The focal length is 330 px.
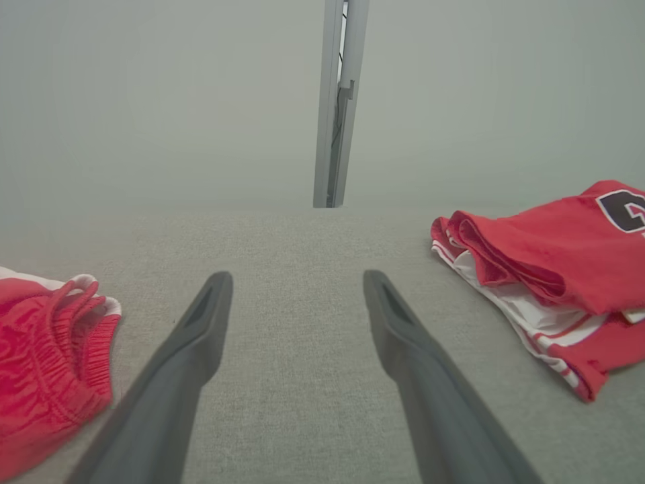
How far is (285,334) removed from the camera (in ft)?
0.754

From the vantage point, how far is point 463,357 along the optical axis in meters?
0.225

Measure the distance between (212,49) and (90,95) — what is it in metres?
0.235

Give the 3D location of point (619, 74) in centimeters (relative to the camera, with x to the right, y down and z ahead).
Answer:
(60.6, -34.3, 68.6)

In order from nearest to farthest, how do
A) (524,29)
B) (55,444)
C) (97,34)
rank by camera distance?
(55,444), (97,34), (524,29)

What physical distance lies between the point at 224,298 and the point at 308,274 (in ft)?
0.678

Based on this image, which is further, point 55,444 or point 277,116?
point 277,116

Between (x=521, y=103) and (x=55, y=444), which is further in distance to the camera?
(x=521, y=103)

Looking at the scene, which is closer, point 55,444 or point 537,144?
point 55,444

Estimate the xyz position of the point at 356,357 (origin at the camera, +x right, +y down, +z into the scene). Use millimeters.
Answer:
(23, 77, 217)

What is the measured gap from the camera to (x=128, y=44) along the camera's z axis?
21.33 inches

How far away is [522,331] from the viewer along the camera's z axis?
0.794 feet

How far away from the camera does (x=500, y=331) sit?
0.250 m

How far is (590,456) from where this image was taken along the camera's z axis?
6.94 inches

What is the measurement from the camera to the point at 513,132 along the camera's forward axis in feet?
2.371

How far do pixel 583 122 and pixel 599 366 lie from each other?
0.726 meters

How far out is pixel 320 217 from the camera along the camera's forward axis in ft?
1.373

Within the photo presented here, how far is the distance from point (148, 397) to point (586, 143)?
3.164 ft

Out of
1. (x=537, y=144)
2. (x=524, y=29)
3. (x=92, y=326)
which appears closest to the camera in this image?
(x=92, y=326)

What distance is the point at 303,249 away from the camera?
1.089 feet

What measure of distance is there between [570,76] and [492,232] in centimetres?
62.8

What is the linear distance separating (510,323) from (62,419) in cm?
29.5

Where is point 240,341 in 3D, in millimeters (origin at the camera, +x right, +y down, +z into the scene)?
(-56, 69, 221)
